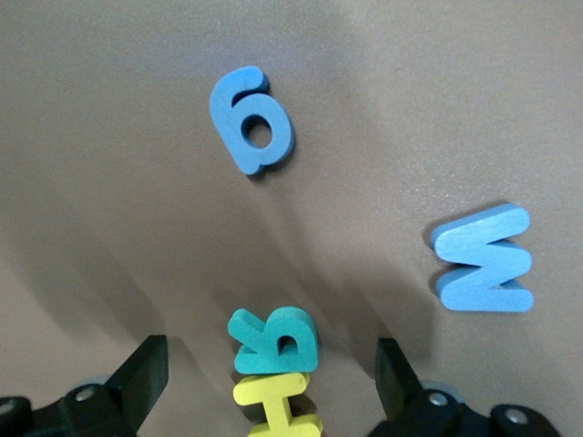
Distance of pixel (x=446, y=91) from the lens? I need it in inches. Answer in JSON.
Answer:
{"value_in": 4.6}
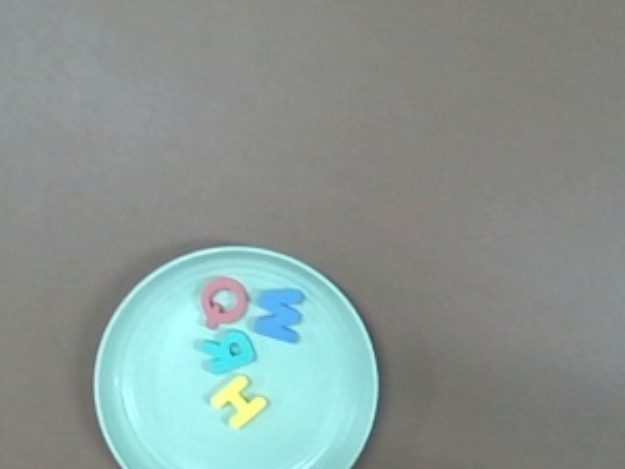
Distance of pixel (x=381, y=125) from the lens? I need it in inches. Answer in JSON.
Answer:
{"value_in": 23.5}
